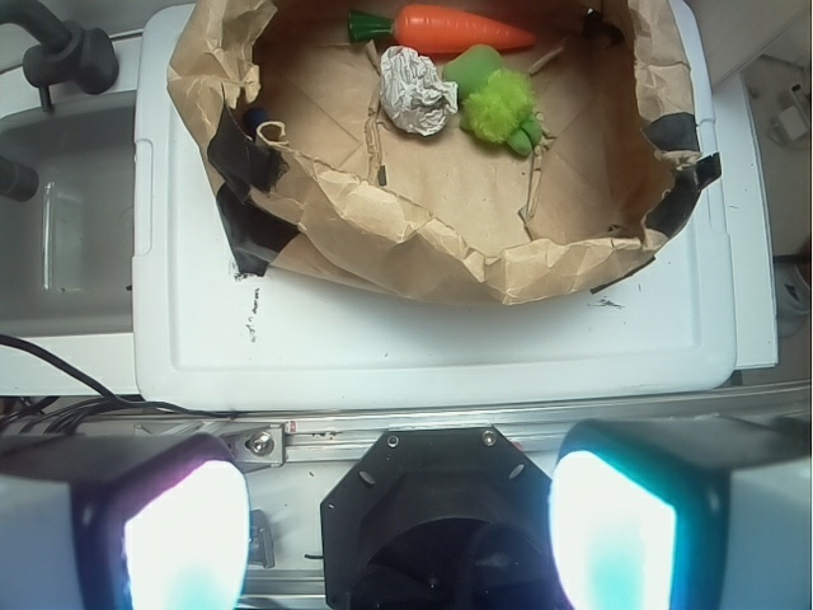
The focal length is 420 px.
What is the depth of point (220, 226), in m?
0.282
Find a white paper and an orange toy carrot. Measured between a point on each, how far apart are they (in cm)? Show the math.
White paper: pixel (416, 88), depth ~ 25.1 cm
Orange toy carrot: pixel (461, 27), depth ~ 26.5 cm
Gap across the image ~ 5.9 cm
Depth gap = 26.5 - 25.1 = 1.4 cm
Total distance = sqrt(gap across the image**2 + depth gap**2) = sqrt(5.9**2 + 1.4**2) = 6.1 cm
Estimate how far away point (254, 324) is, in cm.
27.8
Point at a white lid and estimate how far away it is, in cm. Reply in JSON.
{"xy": [421, 350], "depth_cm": 27.4}
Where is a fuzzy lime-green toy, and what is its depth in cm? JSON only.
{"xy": [499, 101], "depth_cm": 25.4}
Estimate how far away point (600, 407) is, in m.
0.274
